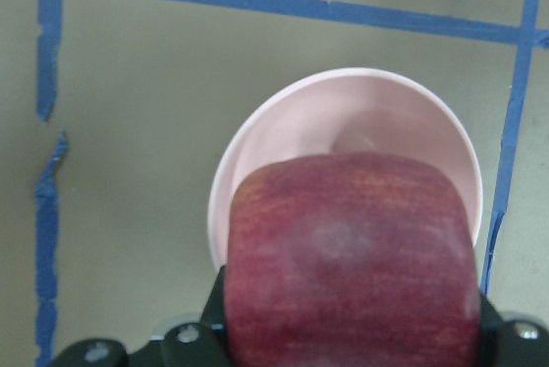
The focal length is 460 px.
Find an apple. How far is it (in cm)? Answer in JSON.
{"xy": [353, 302], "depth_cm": 10.5}
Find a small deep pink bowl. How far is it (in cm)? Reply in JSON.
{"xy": [342, 110], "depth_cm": 20.9}
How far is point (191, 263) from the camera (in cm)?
23.4
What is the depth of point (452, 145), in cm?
20.2
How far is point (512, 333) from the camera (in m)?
0.107
